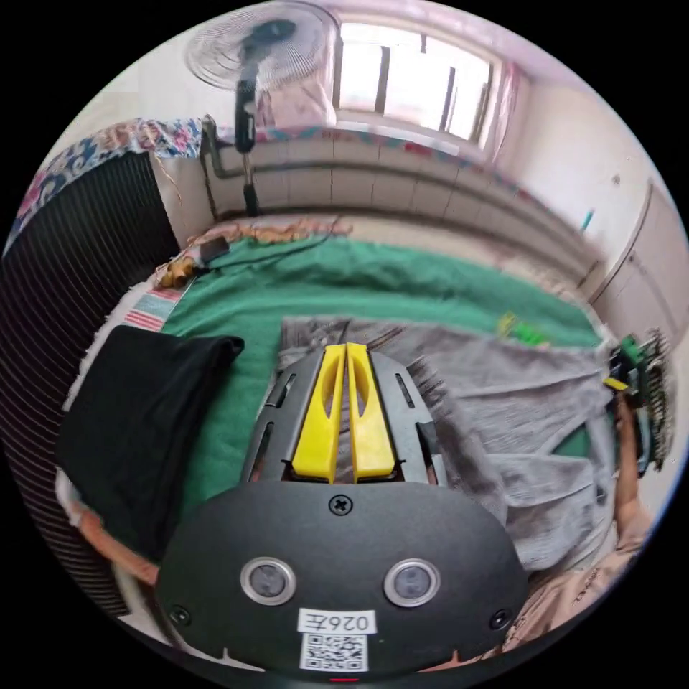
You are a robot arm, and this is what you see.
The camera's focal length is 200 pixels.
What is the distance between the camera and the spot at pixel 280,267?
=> 57.4 centimeters.
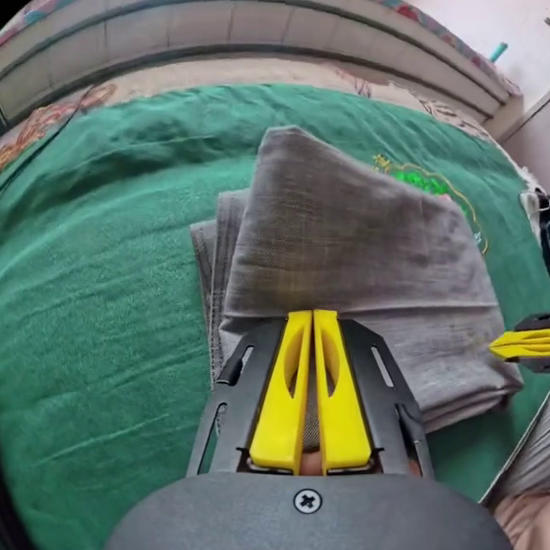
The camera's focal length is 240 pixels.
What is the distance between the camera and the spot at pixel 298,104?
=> 48.1 centimeters.
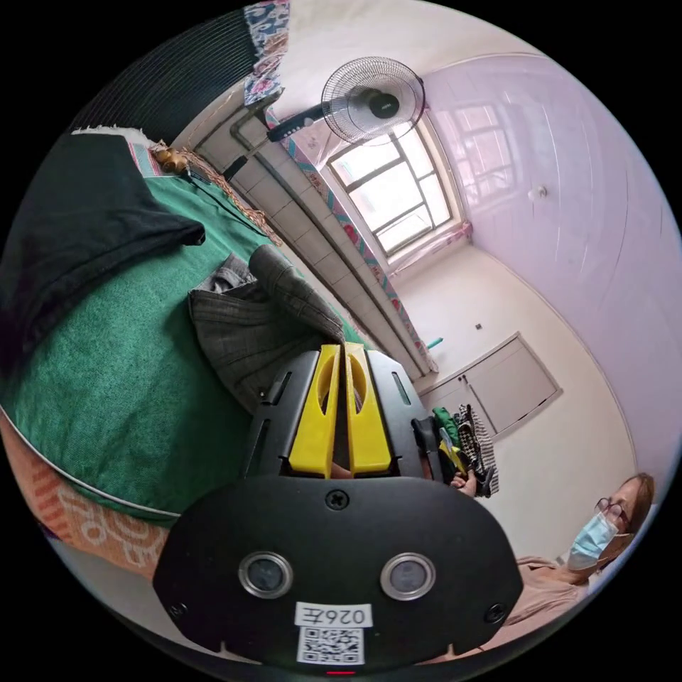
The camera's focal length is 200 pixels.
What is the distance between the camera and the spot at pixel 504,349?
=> 316.9 centimeters.
